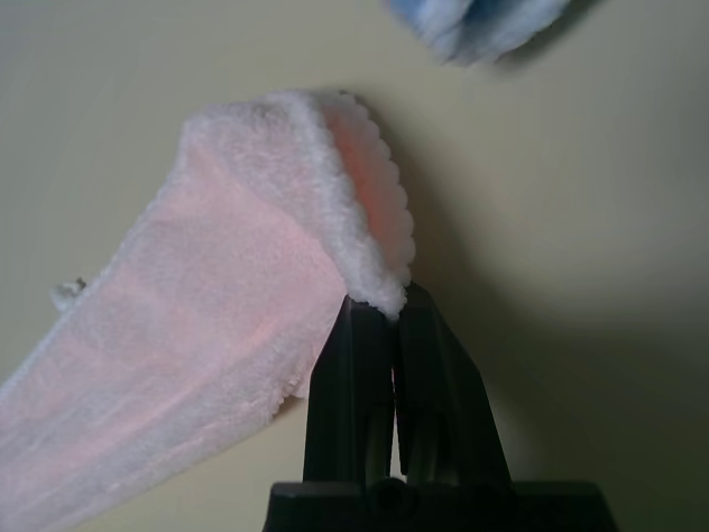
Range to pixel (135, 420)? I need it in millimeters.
210 millimeters
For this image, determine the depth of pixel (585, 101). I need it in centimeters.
13.3 centimeters
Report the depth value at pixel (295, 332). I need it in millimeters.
161 millimeters
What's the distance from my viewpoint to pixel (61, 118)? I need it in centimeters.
30.0 centimeters
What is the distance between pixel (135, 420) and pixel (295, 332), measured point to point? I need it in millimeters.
109 millimeters
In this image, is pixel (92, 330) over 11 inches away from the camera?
No
